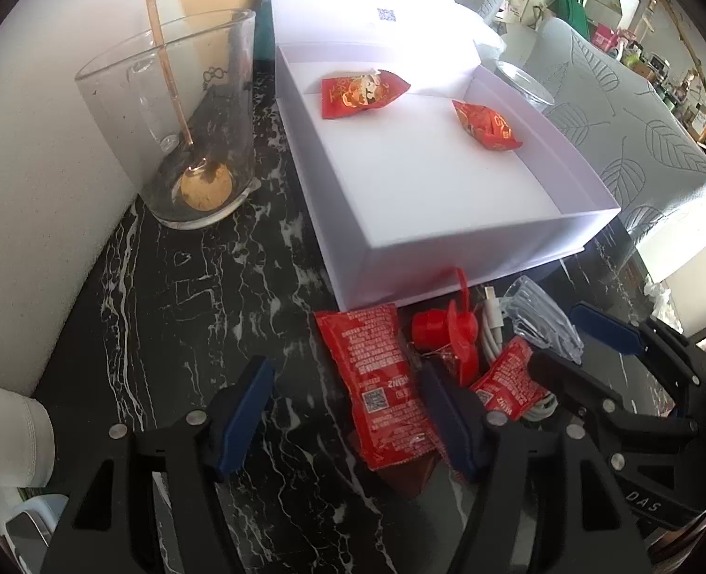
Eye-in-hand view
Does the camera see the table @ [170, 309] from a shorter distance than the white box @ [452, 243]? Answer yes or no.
no

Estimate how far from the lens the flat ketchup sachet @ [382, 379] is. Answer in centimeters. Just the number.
11.3

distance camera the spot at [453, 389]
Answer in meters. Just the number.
0.090

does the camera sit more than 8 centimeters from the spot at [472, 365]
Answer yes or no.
yes

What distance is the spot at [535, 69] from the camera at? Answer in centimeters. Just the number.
35.3

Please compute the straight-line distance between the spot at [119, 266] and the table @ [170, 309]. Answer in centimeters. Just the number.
5.3

